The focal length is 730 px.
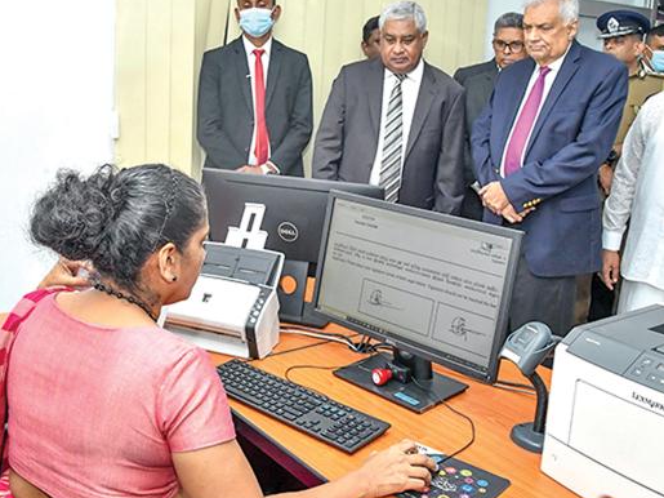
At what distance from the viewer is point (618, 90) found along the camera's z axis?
2579 millimetres

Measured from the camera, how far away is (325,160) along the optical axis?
317 cm

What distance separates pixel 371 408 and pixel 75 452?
65 cm

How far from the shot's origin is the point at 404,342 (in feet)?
5.27

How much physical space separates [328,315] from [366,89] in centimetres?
164

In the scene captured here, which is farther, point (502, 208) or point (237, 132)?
point (237, 132)

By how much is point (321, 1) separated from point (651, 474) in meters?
3.08

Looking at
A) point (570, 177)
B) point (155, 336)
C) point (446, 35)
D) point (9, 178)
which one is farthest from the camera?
point (446, 35)

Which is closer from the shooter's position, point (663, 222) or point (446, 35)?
point (663, 222)

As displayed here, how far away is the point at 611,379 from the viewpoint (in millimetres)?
1203

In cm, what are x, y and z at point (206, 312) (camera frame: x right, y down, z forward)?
(-31, 16, 177)

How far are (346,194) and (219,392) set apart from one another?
29.3 inches

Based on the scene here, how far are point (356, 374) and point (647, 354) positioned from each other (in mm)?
659

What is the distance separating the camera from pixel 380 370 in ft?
5.38

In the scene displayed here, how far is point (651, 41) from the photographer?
4491mm

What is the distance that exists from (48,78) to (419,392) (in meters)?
2.35

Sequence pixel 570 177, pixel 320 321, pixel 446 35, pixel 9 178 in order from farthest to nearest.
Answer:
1. pixel 446 35
2. pixel 9 178
3. pixel 570 177
4. pixel 320 321

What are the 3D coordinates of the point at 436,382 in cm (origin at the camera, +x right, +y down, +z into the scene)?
(23, 30, 167)

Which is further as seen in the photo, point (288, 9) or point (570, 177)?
point (288, 9)

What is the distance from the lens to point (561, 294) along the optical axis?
2.74m

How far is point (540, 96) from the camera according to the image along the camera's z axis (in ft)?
8.78

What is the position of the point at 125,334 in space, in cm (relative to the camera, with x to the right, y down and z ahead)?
(-31, 13, 109)

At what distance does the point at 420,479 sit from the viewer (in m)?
1.25
